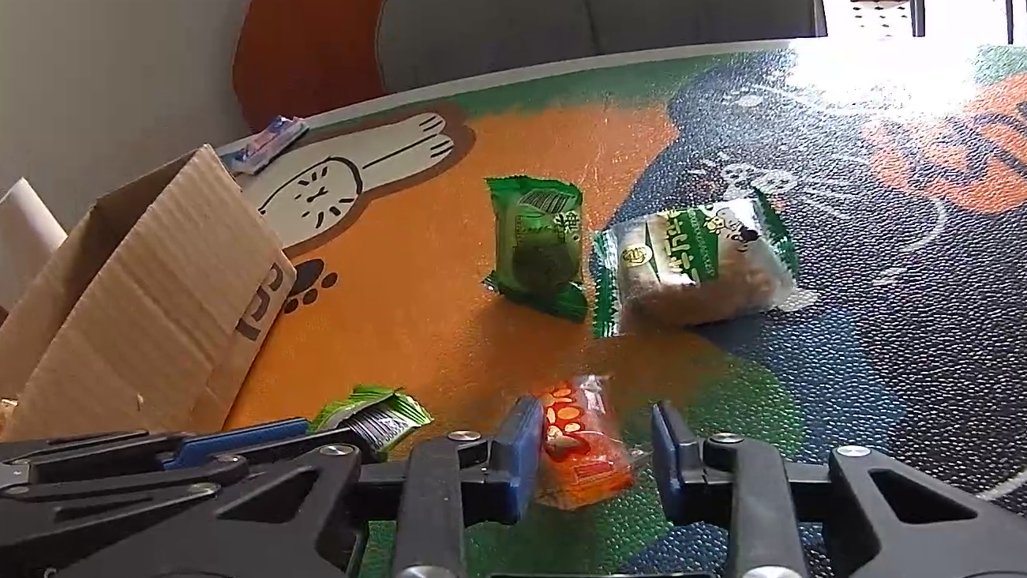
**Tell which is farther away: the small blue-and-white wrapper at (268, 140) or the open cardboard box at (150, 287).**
the small blue-and-white wrapper

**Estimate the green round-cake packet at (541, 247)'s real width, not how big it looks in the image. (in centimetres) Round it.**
4cm

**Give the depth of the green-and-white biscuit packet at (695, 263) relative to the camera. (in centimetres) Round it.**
21cm

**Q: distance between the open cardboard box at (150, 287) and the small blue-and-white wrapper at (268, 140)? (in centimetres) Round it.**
32cm

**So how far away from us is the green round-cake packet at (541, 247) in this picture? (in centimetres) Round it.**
24cm

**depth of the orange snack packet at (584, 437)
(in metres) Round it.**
0.13m

